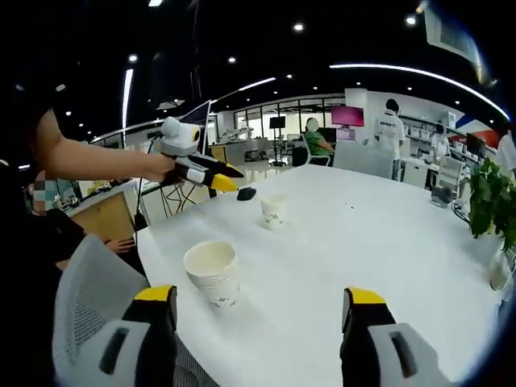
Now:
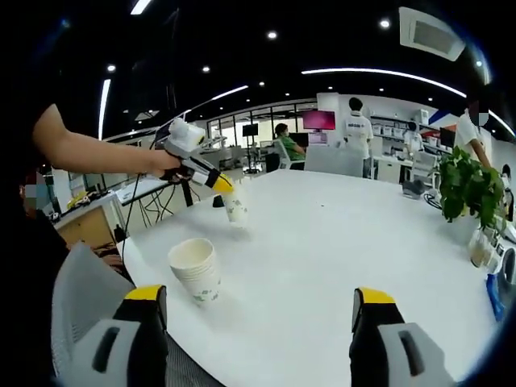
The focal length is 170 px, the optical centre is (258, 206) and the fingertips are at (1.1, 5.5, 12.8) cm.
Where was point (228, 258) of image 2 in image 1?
[250, 260]
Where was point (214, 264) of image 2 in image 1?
[234, 272]
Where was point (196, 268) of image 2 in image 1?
[214, 276]
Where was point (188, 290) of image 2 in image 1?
[204, 296]
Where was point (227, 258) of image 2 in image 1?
[249, 260]
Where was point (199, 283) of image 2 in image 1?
[217, 291]
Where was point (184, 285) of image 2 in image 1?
[200, 290]
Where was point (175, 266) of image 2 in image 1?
[191, 272]
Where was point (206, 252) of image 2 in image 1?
[226, 259]
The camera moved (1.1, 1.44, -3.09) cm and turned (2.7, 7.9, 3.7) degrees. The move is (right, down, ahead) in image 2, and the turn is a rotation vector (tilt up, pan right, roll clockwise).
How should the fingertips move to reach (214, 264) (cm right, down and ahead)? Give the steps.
Match in image 1: (234, 272)
Lens distortion: small
Without the rotation = (234, 272) rotated by (-2.7, -7.9, -3.7) degrees = (214, 286)
Shift in y = 286 - 264 = 22 px
Pixels from centre = 286 - 206 = 80 px
Depth = (focal length · move down - pixels from centre · move ahead) / shift = (170 · 1.44 - 80 · (-3.09)) / 22 = (244.8 - (-247.2)) / 22 = 492 / 22 = 22.4 cm
Right of the camera ≈ -6.2 cm
Down from the camera ≈ 8.2 cm
Offset = (right, down, depth) - fingertips = (-6.2, 8.2, 22.4) - (1.1, 5.5, 12.8) = (-7.3, 2.7, 9.6) cm
Between the fingers? no
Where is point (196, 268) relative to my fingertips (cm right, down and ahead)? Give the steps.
Match in image 1: (214, 276)
Lens distortion: small
Without the rotation = (214, 276) rotated by (-2.7, -7.9, -3.7) degrees = (192, 293)
Shift in y = 293 - 268 = 25 px
Pixels from centre = 293 - 206 = 87 px
Depth = (focal length · move down - pixels from centre · move ahead) / shift = (170 · 1.44 - 87 · (-3.09)) / 25 = (244.8 - (-268.83)) / 25 = 513.63 / 25 = 20.5 cm
Right of the camera ≈ -8.3 cm
Down from the camera ≈ 8.4 cm
Offset = (right, down, depth) - fingertips = (-8.3, 8.4, 20.5) - (1.1, 5.5, 12.8) = (-9.4, 2.9, 7.7) cm
Between the fingers? no
